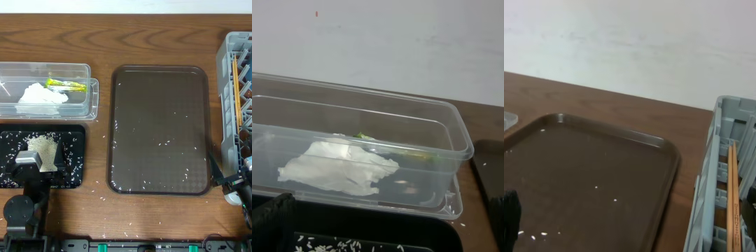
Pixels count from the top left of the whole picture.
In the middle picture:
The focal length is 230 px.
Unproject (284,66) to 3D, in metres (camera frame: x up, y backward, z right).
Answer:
(0.157, -0.611, -0.244)

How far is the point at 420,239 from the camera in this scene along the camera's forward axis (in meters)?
0.243

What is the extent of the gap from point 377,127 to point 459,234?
19.3 cm

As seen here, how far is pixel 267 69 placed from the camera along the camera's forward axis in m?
0.620

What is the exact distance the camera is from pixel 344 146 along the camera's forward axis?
244 mm

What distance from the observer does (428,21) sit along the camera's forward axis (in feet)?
1.704

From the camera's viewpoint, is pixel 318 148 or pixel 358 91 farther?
pixel 358 91

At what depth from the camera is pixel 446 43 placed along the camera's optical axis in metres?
0.539

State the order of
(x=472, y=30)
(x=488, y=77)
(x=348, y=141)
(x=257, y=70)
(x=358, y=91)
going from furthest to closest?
(x=257, y=70), (x=488, y=77), (x=472, y=30), (x=358, y=91), (x=348, y=141)

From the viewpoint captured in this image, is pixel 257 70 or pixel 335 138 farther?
pixel 257 70

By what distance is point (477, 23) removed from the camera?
511mm

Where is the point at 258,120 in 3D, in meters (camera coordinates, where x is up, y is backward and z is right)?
(0.009, -0.377, -0.191)

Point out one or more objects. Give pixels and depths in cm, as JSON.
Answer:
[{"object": "crumpled white tissue", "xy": [340, 168], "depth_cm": 26.9}]

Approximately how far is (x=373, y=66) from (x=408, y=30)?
0.398 ft

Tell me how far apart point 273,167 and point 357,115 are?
141 millimetres

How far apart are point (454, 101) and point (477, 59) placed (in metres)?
0.120

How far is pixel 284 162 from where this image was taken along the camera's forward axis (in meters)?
0.273

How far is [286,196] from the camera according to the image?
0.097 meters
